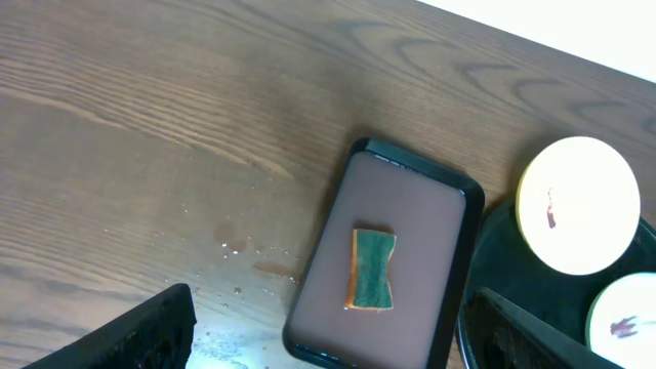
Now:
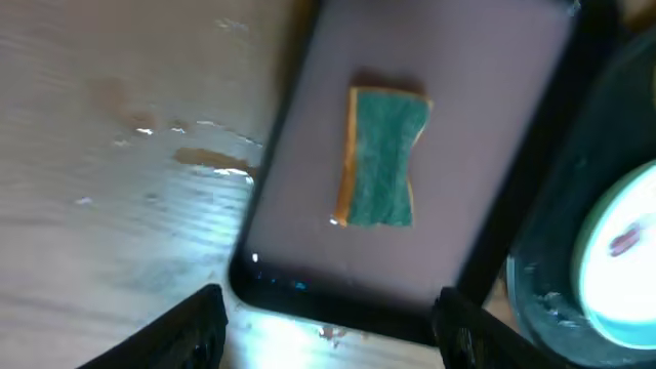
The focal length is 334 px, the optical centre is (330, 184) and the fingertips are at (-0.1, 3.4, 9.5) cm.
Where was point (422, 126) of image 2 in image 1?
[392, 248]
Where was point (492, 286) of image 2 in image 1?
[448, 350]
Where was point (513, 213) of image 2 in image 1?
[454, 302]
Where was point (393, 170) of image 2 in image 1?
[378, 273]
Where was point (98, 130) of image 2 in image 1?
[216, 250]
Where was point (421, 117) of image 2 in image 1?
[391, 244]
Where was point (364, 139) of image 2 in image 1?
[361, 256]
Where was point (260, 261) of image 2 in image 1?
[301, 335]
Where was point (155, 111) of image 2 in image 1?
[248, 240]
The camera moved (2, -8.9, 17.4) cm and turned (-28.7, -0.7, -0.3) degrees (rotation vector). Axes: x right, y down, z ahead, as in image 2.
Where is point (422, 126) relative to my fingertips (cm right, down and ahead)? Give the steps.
Match in image 1: (392, 248)
Lens distortion: small
Corrected for the turn = (392, 248) rotated by (28.7, 0.7, 0.3) degrees = (398, 77)
Parallax in y = 77 - 126 = -49 px
Pixels from centre = 77 - 184 = -107 px
Depth = (focal length × move down - pixels from centre × move ahead) / parallax = (334 × (-8.9) - (-107) × 17.4) / (-49) = (-2972.6 - (-1861.8)) / (-49) = -1110.8 / (-49) = 22.7 cm
Right of the camera = (x - centre x) × depth / focal length = (422 - 330) × 22.7 / 334 = 6.3 cm
Down from the camera = (y - centre y) × depth / focal length = (126 - 184) × 22.7 / 334 = -3.9 cm
From the fingertips = (right, down, depth) - fingertips = (6.3, -3.9, 22.7) - (-0.1, 3.4, 9.5) = (6.4, -7.3, 13.2) cm
Between the fingers? no
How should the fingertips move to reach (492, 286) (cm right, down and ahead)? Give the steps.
Match in image 1: (448, 350)
Lens distortion: small
Corrected for the turn = (448, 350) rotated by (28.7, 0.7, 0.3) degrees = (440, 172)
Parallax in y = 172 - 286 = -114 px
Pixels from centre = 172 - 184 = -12 px
Depth = (focal length × move down - pixels from centre × move ahead) / parallax = (334 × (-8.9) - (-12) × 17.4) / (-114) = (-2972.6 - (-208.8)) / (-114) = -2763.8 / (-114) = 24.2 cm
Right of the camera = (x - centre x) × depth / focal length = (492 - 330) × 24.2 / 334 = 11.7 cm
Down from the camera = (y - centre y) × depth / focal length = (286 - 184) × 24.2 / 334 = 7.4 cm
From the fingertips = (right, down, depth) - fingertips = (11.7, 7.4, 24.2) - (-0.1, 3.4, 9.5) = (11.8, 4.0, 14.7) cm
Between the fingers? no
